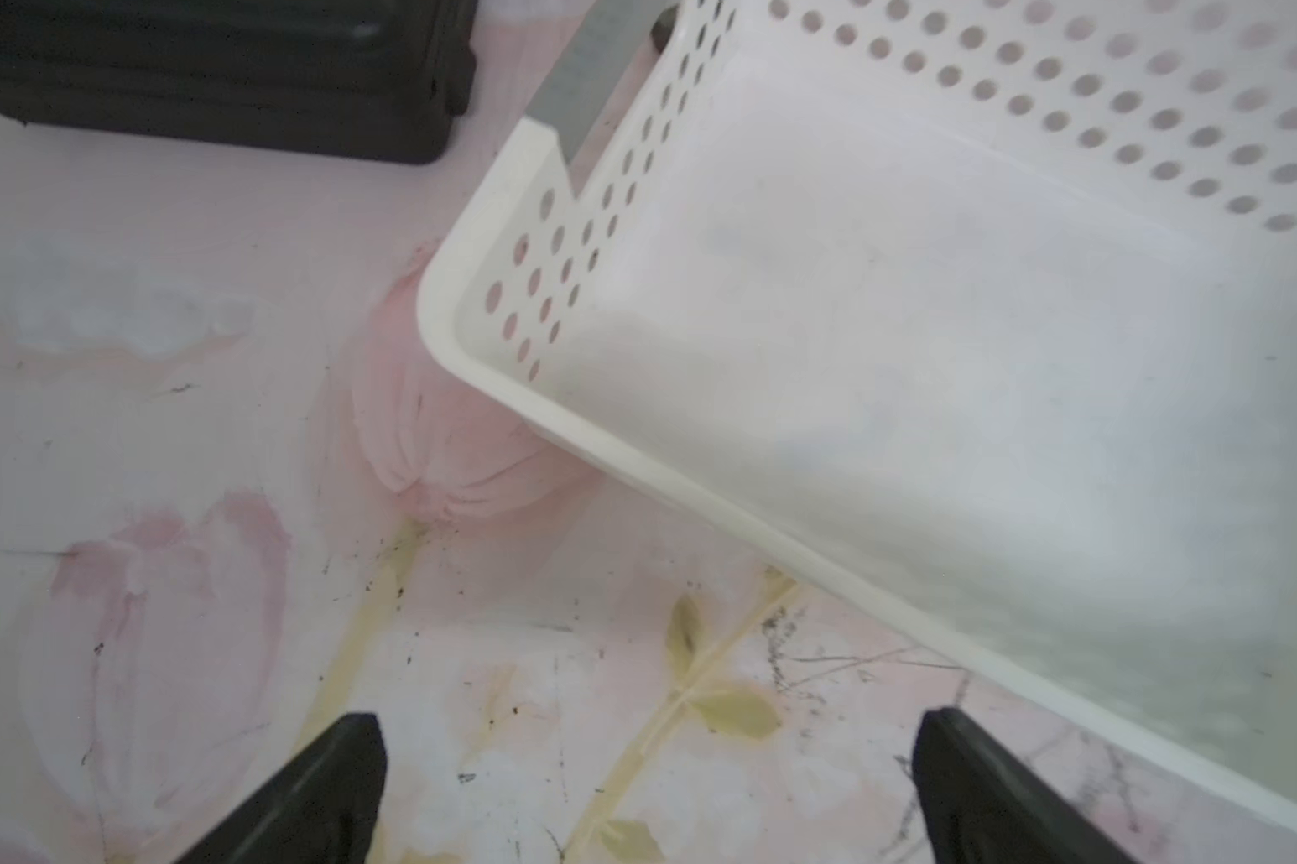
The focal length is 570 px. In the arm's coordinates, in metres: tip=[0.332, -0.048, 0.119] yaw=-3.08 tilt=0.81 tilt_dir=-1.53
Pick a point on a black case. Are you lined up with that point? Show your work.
Black case: pixel (260, 40)
Going straight down, the gripper lands at: (644, 690)
Error right in the image ≈ -0.124 m
Error up in the image ≈ 0.186 m
Image right, in the arm's axes = (cos(yaw), sin(yaw)) = (cos(-3.08), sin(-3.08)) = (-0.998, -0.062)
Image up, in the arm's axes = (-sin(yaw), cos(yaw)) = (0.062, -0.998)
Move = error right · image right + error up · image up = -0.124 · (-0.998, -0.062) + 0.186 · (0.062, -0.998) = (0.135, -0.178) m
New position = tip + move = (0.332, -0.048) + (0.135, -0.178) = (0.467, -0.226) m
Distance to move = √(0.135² + (-0.178)²) = 0.223 m
Lined up (within 0.02 m)? 0.223 ≥ 0.02, so no
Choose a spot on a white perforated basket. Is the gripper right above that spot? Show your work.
White perforated basket: pixel (992, 284)
Going straight down, the gripper lands at: (644, 690)
Error right in the image ≈ 0.140 m
Error up in the image ≈ 0.141 m
Image right, in the arm's axes = (cos(yaw), sin(yaw)) = (cos(-3.08), sin(-3.08)) = (-0.998, -0.062)
Image up, in the arm's axes = (-sin(yaw), cos(yaw)) = (0.062, -0.998)
Move = error right · image right + error up · image up = 0.140 · (-0.998, -0.062) + 0.141 · (0.062, -0.998) = (-0.131, -0.149) m
New position = tip + move = (0.332, -0.048) + (-0.131, -0.149) = (0.201, -0.197) m
Distance to move = √((-0.131)² + (-0.149)²) = 0.198 m
Lined up (within 0.02 m)? 0.198 ≥ 0.02, so no
